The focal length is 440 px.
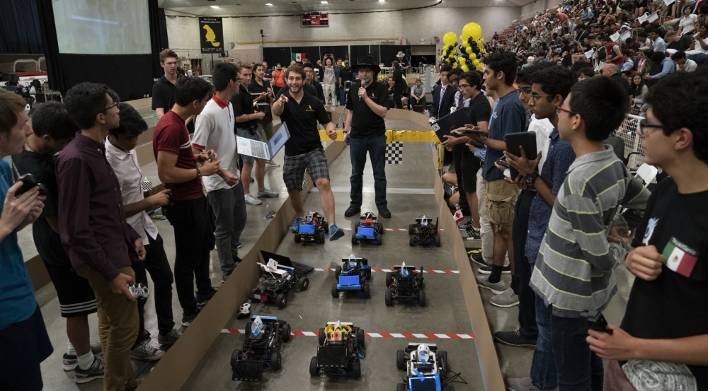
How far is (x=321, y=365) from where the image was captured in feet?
9.23

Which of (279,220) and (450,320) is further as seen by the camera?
(279,220)

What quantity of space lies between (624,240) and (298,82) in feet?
11.8

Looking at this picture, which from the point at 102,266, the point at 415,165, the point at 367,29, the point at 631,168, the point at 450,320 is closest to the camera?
the point at 102,266

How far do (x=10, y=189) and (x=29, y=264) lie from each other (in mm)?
2786

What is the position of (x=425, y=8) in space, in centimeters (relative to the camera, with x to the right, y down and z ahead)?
(451, -1178, 2789)

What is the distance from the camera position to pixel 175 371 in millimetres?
2703

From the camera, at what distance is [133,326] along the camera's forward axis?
2.33m

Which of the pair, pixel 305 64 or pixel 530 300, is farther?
pixel 305 64

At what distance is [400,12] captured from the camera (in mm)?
28203

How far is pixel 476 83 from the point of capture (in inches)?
176

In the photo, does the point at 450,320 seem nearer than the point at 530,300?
No

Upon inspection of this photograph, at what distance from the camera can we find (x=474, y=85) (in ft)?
14.8

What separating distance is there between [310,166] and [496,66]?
7.41 feet

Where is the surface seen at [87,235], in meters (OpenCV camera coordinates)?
(-1.23, 0.18, 2.04)

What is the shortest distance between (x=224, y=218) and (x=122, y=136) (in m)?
1.28

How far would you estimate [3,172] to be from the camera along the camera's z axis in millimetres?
1766

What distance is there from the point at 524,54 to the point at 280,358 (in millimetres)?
15467

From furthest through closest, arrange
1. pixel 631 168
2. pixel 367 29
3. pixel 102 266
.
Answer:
pixel 367 29, pixel 631 168, pixel 102 266

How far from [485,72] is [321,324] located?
2380 millimetres

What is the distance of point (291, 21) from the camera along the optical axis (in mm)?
29094

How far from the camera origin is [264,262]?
4.23 m

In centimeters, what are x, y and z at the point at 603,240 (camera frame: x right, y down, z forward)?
(92, 17, 163)
